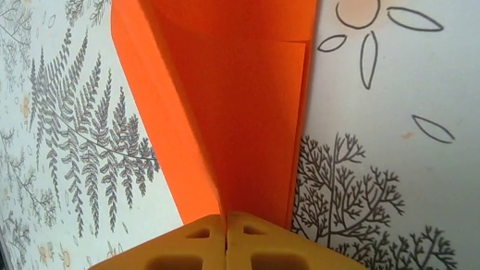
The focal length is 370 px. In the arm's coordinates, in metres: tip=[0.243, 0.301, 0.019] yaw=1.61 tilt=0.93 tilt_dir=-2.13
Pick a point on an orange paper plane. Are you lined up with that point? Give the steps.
Orange paper plane: pixel (233, 17)
Spot straight below the gripper: (245, 226)
Offset right in the image ≈ 0.006 m (measured parallel to the ground, though from here the point appears left of the landing spot)
Offset up in the image ≈ 0.053 m
Image right, in the arm's axes = (cos(yaw), sin(yaw)) = (cos(1.61), sin(1.61)) = (-0.039, 0.999)
Image up, in the arm's axes = (-sin(yaw), cos(yaw)) = (-0.999, -0.039)
Move = offset right * image right + offset up * image up = 0.006 * (-0.039, 0.999) + 0.053 * (-0.999, -0.039) = (-0.053, 0.004) m
Goal = tip + move = (0.243, 0.301) + (-0.053, 0.004) = (0.190, 0.305) m
Length of the move = sqrt((-0.053)^2 + 0.004^2) = 0.053 m
Lined up (within 0.02 m)? 0.053 >= 0.02, so no
